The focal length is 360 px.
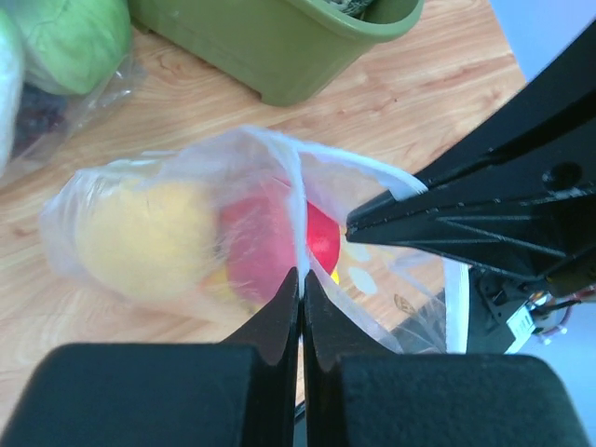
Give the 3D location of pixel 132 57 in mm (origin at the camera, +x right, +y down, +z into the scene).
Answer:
(-166, -164, 349)

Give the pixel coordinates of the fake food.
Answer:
(321, 240)

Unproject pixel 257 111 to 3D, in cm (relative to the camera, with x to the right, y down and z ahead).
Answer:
(-5.1, -12.6, 39.8)

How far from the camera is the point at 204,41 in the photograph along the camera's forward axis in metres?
0.328

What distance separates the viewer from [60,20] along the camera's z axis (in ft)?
0.793

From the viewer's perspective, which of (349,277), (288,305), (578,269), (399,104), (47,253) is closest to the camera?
(288,305)

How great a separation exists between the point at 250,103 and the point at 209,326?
23.6cm

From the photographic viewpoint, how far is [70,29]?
246 millimetres

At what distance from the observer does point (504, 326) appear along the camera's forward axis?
0.496 meters

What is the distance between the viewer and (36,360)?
279 millimetres

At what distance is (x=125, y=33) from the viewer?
28.0cm

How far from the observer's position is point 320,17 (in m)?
0.248

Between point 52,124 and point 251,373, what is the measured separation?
0.330m

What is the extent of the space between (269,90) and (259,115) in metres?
0.035

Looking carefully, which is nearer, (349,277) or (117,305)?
(117,305)

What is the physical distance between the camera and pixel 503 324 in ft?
1.624

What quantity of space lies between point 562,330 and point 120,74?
658mm

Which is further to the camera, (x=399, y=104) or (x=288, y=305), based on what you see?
(x=399, y=104)

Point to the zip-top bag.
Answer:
[178, 224]
